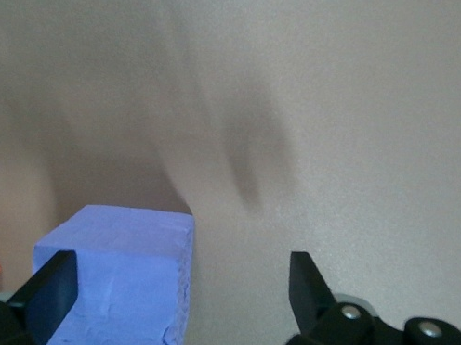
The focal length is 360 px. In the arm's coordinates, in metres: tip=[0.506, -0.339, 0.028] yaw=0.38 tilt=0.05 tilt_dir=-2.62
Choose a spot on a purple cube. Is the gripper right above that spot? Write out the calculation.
Purple cube: at (116, 278)
Spot straight below the gripper: (184, 269)
Offset right in the picture: about -0.024 m
Offset up in the picture: about 0.007 m (measured parallel to the ground, though from here the point appears below the landing spot)
Picture right, in the arm's axes = (cos(yaw), sin(yaw)) = (cos(0.38), sin(0.38)) = (0.929, 0.371)
Picture up, in the arm's axes = (-sin(yaw), cos(yaw)) = (-0.371, 0.929)
Move = offset right * picture right + offset up * picture up = -0.024 * (0.929, 0.371) + 0.007 * (-0.371, 0.929) = (-0.025, -0.002) m
New position = tip + move = (0.506, -0.339) + (-0.025, -0.002) = (0.481, -0.341) m
Distance to move = sqrt((-0.025)^2 + (-0.002)^2) = 0.025 m
Lined up (within 0.02 m)? 0.025 >= 0.02, so no
